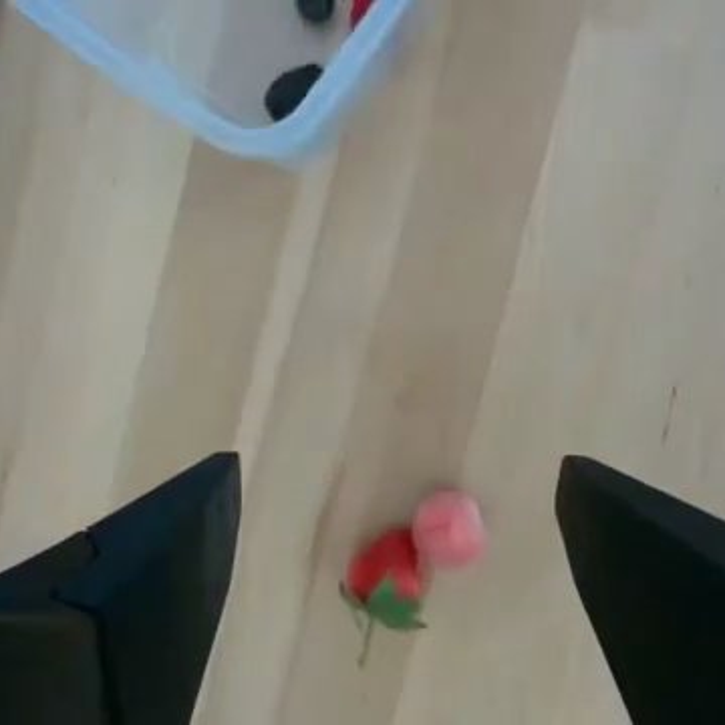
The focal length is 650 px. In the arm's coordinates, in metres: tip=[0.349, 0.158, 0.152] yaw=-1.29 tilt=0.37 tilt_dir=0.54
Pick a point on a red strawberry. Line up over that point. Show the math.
Red strawberry: at (385, 585)
Going straight down, the gripper lands at: (409, 419)
Gap right in the picture ≈ -0.009 m
Gap up in the picture ≈ -0.060 m
Picture right, in the arm's axes = (cos(yaw), sin(yaw)) = (cos(-1.29), sin(-1.29)) = (0.277, -0.961)
Picture up, in the arm's axes = (-sin(yaw), cos(yaw)) = (0.961, 0.277)
Move = gap right × picture right + gap up × picture up = -0.009 × (0.277, -0.961) + (-0.060) × (0.961, 0.277) = (-0.060, -0.008) m
Goal = tip + move = (0.349, 0.158) + (-0.060, -0.008) = (0.289, 0.150) m
Length of the move = √((-0.060)² + (-0.008)²) = 0.061 m
Already lined up (within 0.02 m)? 0.061 ≥ 0.02, so no
